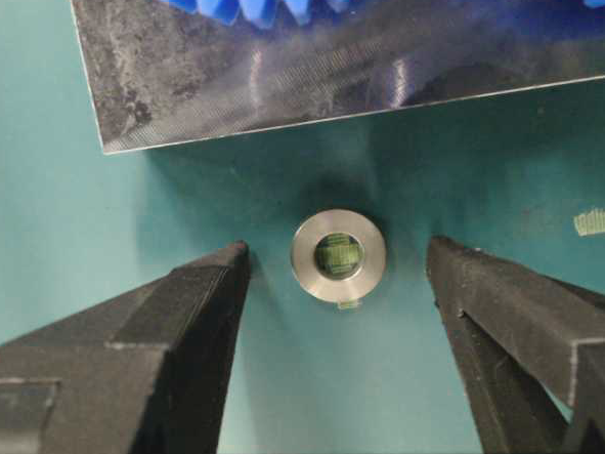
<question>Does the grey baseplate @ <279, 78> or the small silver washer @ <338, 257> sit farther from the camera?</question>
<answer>the small silver washer</answer>
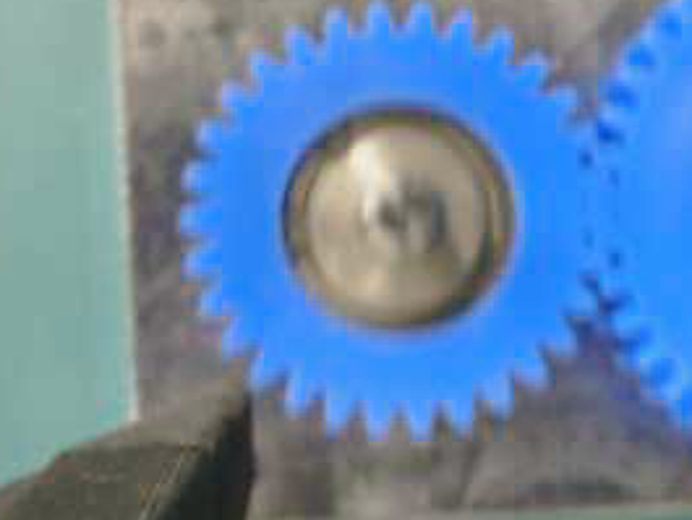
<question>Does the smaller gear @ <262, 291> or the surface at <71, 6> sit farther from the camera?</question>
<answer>the surface at <71, 6></answer>
